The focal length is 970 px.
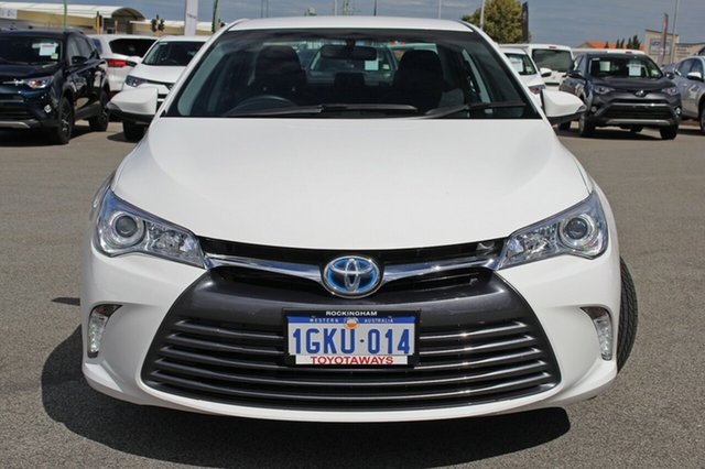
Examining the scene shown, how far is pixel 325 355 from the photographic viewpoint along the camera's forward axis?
2973 millimetres

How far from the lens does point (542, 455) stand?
3320 mm

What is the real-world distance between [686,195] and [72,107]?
8984 millimetres

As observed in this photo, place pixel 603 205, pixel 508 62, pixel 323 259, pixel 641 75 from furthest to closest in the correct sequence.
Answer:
1. pixel 641 75
2. pixel 508 62
3. pixel 603 205
4. pixel 323 259

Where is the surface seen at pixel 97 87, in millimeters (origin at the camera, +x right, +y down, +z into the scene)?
(-4108, -2369, 15680)

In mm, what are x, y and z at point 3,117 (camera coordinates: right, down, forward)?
(-4849, -1632, 13539)

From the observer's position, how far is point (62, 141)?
14.3 meters

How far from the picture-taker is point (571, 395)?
10.4 feet

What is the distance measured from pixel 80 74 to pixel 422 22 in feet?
35.2

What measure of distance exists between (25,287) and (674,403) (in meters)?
3.67

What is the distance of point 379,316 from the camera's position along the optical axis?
116 inches

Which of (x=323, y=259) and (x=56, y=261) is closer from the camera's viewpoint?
(x=323, y=259)

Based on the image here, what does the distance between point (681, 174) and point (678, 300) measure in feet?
23.4

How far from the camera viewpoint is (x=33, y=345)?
452cm

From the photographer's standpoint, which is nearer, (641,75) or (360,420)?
(360,420)

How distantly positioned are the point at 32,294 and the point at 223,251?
2859 millimetres

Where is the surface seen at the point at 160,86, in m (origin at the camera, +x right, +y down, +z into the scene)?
(-2.80, -2.16, 14.17)

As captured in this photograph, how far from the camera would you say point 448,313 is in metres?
2.95

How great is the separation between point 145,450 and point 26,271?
312 cm

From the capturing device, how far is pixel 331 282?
9.73ft

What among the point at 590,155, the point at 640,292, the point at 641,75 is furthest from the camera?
the point at 641,75

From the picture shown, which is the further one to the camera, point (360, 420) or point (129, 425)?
point (129, 425)

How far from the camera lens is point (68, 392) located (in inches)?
153
